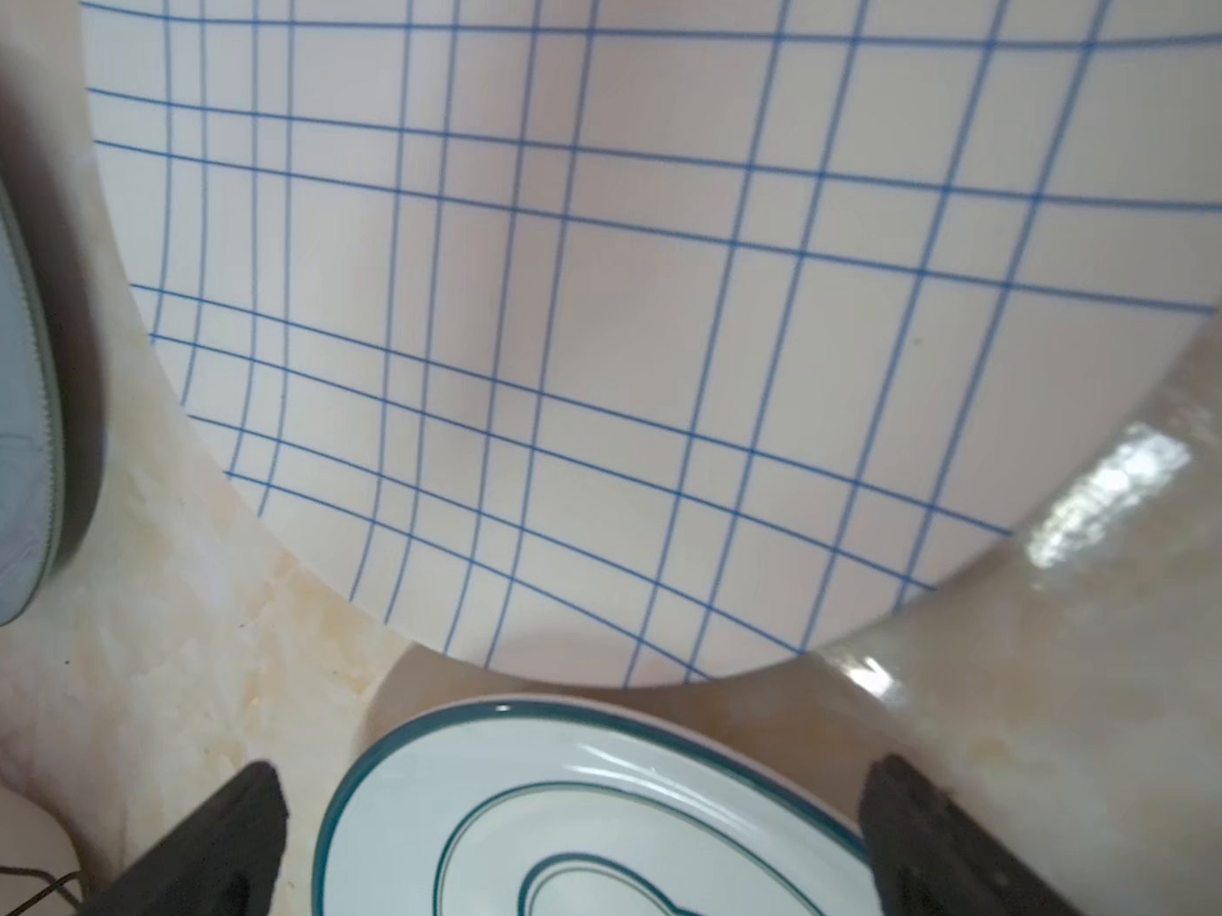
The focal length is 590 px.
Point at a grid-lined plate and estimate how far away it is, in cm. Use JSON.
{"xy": [663, 267], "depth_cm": 11.7}
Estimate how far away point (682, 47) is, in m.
0.11
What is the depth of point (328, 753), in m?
0.20
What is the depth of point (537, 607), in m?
0.14
